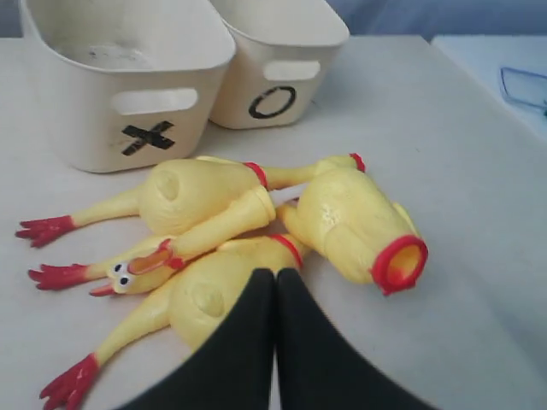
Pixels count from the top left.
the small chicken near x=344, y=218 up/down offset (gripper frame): Down 7.6 cm
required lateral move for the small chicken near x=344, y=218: Right
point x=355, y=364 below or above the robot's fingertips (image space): Below
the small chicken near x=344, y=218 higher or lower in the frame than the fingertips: Higher
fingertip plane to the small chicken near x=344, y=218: 21.7 cm
